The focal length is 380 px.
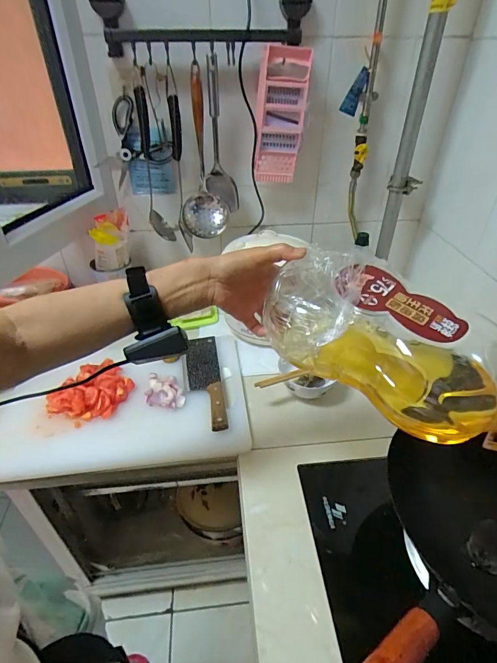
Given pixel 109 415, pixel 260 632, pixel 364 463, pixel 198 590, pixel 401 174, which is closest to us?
pixel 260 632

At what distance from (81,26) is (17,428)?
2.726 feet

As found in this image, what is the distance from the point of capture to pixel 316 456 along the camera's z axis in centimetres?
68.0

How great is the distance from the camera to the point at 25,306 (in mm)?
385

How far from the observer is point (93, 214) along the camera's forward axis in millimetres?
914

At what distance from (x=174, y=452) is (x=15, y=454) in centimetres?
28.8

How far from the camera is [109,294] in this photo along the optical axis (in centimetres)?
41.3

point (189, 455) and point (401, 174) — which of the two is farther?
point (401, 174)

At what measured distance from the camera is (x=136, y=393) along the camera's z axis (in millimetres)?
798

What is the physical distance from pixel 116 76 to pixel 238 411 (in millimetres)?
797

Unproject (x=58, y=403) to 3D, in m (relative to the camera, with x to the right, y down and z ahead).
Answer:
(-0.382, 0.145, 0.757)

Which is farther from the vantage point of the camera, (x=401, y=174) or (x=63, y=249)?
(x=63, y=249)

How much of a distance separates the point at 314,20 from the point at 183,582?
59.45 inches

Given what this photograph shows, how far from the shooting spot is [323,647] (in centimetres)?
47.3

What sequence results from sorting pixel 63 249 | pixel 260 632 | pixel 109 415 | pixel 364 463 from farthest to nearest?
pixel 63 249, pixel 109 415, pixel 364 463, pixel 260 632

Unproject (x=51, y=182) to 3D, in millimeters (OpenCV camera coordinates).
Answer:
(-612, -462, 1171)

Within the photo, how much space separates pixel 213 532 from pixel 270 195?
97.9 centimetres

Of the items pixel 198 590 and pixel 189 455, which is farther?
pixel 198 590

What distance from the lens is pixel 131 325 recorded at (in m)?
0.417

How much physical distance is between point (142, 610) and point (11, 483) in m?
0.786

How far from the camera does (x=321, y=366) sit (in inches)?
16.08

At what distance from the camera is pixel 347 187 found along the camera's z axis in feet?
3.173

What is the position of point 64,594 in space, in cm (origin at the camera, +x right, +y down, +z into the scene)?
(-19.3, 27.5, 39.5)
